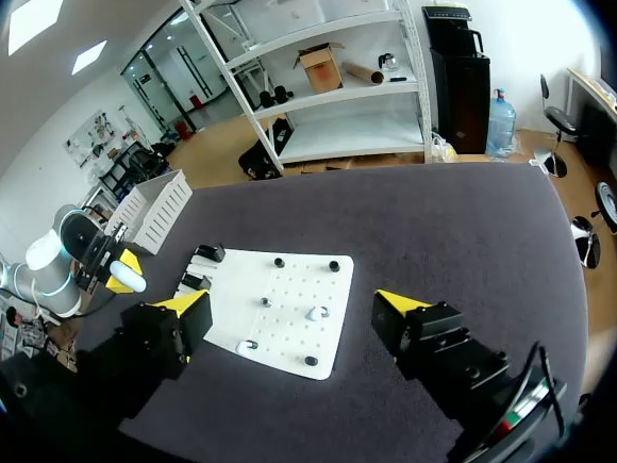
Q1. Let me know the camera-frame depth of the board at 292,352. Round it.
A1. The camera is 24cm from the board at 292,352.

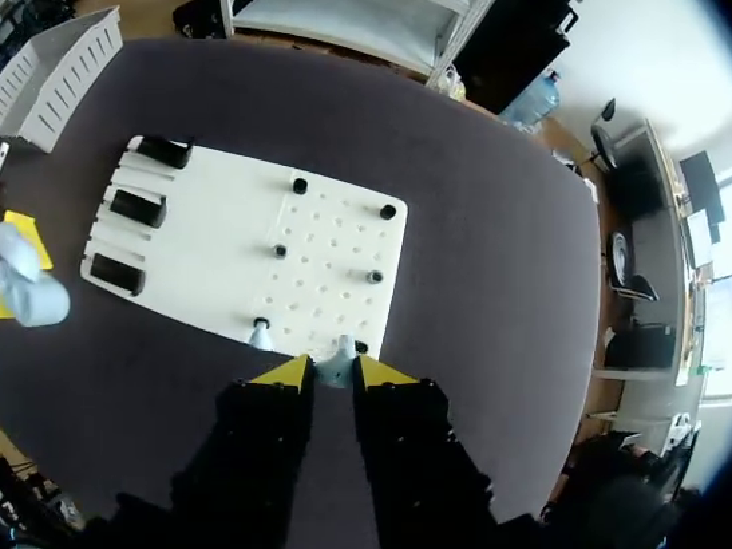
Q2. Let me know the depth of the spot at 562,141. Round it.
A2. The camera is 152cm from the spot at 562,141.

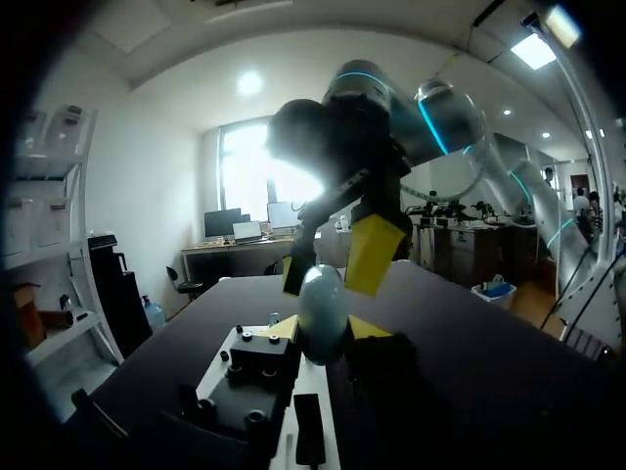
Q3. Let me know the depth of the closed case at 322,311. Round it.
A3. The camera is 9cm from the closed case at 322,311.

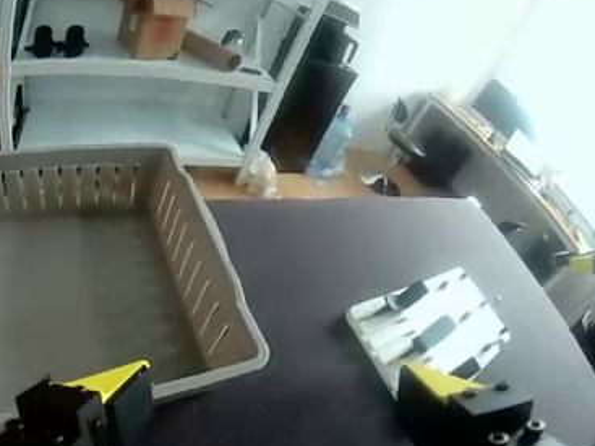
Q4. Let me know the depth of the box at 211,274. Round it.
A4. The camera is 25cm from the box at 211,274.

